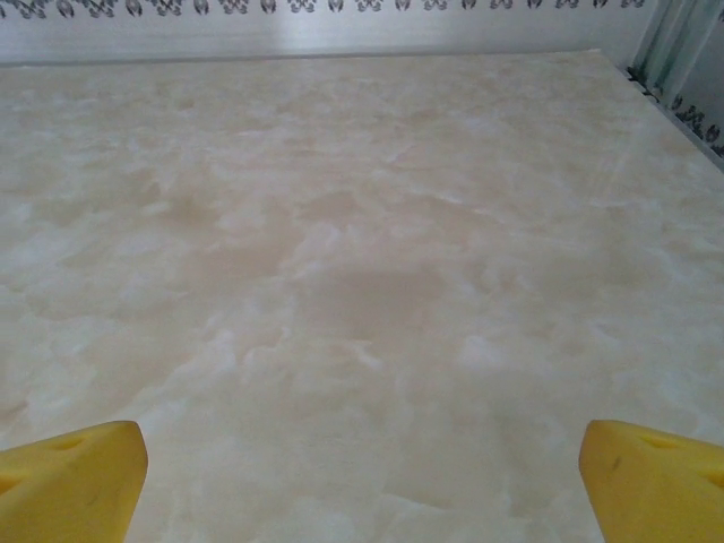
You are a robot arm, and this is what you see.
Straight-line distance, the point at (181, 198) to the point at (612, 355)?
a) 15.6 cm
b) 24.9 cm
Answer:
b)
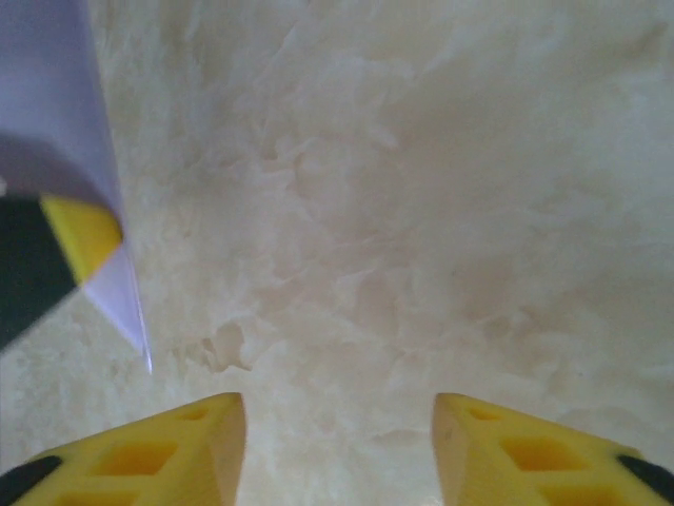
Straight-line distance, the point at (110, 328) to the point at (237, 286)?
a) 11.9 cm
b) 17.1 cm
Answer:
b)
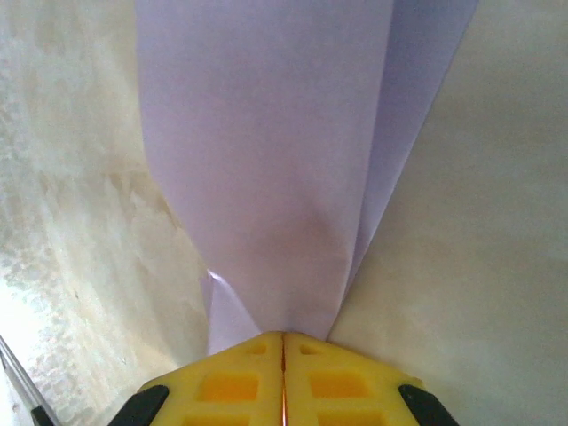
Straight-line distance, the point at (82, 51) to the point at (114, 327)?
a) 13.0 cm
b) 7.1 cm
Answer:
a)
